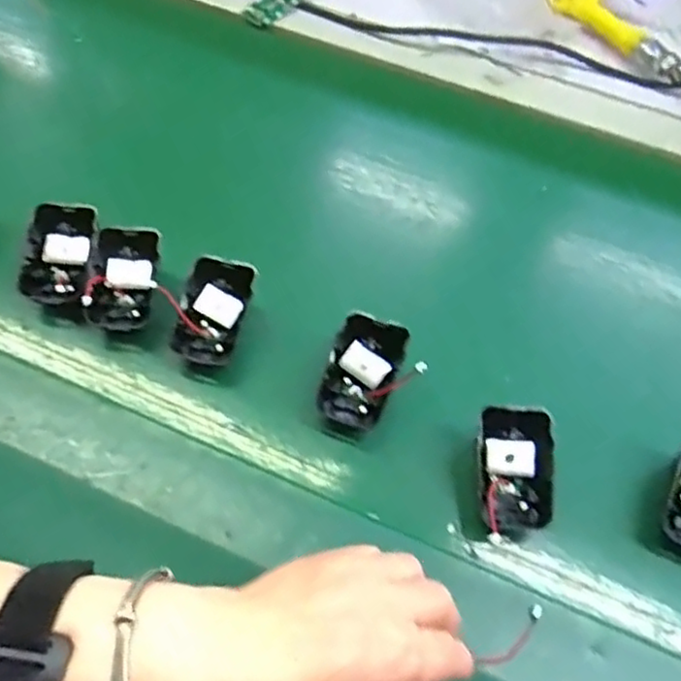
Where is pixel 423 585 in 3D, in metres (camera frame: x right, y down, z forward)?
(0.037, 0.110, 0.299)

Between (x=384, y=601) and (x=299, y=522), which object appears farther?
(x=299, y=522)

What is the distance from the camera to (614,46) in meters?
0.64

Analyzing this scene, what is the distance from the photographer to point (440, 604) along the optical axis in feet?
0.96

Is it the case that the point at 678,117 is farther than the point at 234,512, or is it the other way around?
the point at 678,117

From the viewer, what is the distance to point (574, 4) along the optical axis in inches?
26.35

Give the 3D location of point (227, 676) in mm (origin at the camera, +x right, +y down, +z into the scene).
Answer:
(-41, 122, 242)

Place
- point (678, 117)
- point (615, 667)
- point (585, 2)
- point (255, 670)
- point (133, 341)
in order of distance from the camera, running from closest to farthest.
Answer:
point (255, 670)
point (615, 667)
point (133, 341)
point (678, 117)
point (585, 2)

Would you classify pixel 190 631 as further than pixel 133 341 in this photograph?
No

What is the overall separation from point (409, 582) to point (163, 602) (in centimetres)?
10.6

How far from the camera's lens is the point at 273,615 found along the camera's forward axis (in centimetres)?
26.2

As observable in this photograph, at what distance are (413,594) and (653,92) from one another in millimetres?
517

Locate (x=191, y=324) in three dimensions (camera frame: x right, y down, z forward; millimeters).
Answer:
(-98, -11, 439)

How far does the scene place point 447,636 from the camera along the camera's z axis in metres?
0.29

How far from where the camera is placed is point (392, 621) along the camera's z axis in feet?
0.89

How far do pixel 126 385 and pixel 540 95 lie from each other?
0.45 m

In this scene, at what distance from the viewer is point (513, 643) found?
13.90 inches

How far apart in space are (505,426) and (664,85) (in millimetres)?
399

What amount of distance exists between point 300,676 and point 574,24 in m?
0.65

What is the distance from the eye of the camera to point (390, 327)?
0.42 meters

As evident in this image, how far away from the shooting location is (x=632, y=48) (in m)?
0.62

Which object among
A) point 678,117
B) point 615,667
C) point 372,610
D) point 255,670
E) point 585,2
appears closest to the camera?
point 255,670

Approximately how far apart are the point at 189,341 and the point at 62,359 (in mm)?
87
